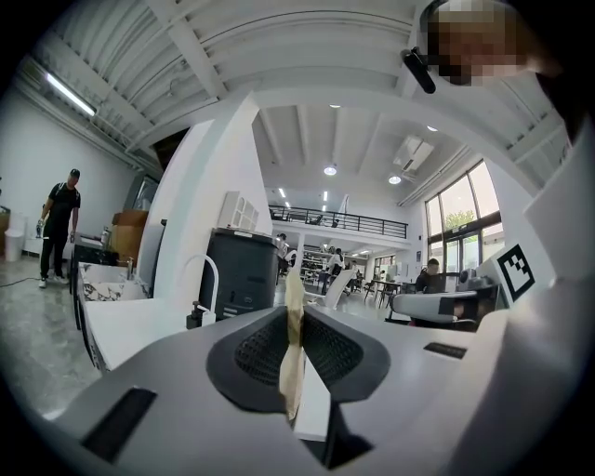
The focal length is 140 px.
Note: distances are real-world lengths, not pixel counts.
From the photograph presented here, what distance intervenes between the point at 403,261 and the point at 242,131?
7.43 m

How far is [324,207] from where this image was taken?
6.96 meters

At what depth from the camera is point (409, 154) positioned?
3.49 meters

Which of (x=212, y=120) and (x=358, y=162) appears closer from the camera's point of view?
(x=212, y=120)

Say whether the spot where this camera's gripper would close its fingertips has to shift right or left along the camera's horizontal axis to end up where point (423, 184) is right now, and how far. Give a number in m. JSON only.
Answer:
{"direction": "right", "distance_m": 5.051}

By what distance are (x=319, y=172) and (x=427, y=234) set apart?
567.6cm

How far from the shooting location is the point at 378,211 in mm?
6209

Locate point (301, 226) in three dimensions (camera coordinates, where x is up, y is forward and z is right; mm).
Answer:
(554, 6509, 261)

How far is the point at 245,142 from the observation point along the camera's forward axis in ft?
7.95

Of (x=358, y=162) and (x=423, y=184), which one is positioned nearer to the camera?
(x=423, y=184)

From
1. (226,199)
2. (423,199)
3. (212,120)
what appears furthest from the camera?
(423,199)

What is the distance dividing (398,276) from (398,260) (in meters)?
0.80

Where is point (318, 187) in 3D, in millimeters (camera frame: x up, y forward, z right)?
(2539, 6706, 1111)

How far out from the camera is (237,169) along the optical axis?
2.37 metres

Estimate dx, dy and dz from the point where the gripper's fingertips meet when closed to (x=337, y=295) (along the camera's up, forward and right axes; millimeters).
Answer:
(-375, 879, 299)

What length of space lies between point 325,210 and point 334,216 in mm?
592

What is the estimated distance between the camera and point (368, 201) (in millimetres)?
6384

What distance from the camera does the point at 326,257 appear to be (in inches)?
252.41

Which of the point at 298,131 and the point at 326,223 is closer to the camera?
the point at 298,131

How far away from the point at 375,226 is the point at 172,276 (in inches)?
278.00

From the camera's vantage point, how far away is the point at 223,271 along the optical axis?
92.3cm

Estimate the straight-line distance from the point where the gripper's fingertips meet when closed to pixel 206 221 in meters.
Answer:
1.00

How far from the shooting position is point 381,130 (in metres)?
3.95

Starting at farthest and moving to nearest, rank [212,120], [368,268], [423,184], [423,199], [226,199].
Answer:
[368,268], [423,199], [423,184], [226,199], [212,120]

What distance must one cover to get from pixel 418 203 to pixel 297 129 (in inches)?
244.82

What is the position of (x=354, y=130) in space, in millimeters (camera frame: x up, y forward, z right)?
(4120, 4363, 2237)

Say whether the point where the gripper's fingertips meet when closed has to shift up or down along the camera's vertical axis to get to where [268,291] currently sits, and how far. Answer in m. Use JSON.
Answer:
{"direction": "down", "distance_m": 0.338}
